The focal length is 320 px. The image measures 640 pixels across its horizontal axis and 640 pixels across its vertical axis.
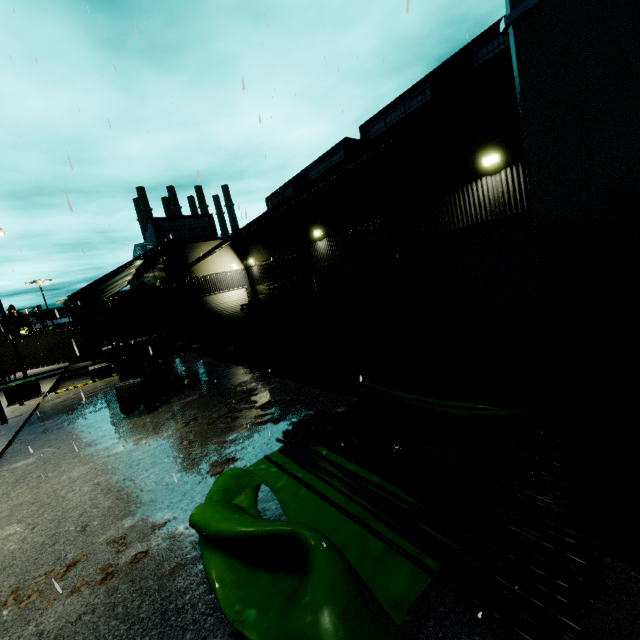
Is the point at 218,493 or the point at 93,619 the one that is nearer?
the point at 93,619

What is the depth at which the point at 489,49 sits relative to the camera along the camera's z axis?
39.3ft

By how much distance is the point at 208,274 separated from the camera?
2516 cm

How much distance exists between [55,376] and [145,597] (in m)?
29.2

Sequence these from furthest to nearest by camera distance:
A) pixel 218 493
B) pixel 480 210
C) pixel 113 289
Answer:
1. pixel 113 289
2. pixel 480 210
3. pixel 218 493

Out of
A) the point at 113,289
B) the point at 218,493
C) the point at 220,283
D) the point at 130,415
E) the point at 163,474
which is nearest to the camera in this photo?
the point at 218,493

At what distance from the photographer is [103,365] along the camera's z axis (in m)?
20.4

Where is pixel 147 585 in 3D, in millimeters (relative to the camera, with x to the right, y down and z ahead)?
(-2188, 3367, 4059)

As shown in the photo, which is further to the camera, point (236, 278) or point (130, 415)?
point (236, 278)

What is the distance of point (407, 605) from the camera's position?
309 cm

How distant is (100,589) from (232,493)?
193cm

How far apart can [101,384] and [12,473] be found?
11.0 meters

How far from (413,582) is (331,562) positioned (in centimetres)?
89

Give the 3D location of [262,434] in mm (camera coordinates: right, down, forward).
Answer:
(-1358, 2705, 7559)

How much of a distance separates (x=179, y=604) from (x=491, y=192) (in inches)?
480

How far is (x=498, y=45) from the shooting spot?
11734mm

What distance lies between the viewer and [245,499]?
509 centimetres

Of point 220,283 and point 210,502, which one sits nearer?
point 210,502

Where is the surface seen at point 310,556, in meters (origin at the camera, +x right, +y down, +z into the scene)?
(-0.10, 2.52, 3.41)

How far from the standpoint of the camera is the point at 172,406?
11.3m

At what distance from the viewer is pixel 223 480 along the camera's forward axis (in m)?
5.59

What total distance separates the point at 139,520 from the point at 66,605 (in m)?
1.39

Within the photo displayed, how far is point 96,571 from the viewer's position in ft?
14.7
